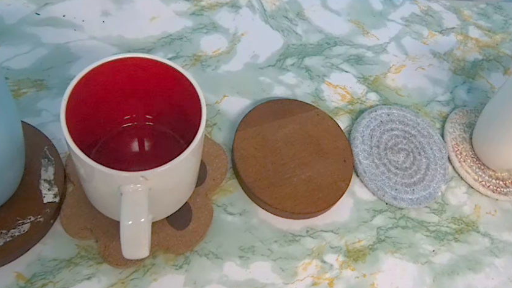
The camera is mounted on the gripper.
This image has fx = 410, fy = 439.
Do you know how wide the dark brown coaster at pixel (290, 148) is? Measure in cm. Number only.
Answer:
10.9
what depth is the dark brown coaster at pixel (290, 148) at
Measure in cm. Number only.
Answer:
37.1
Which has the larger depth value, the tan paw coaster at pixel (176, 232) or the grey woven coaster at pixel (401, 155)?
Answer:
grey woven coaster
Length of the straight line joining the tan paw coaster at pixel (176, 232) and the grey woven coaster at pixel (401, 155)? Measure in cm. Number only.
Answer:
22.2
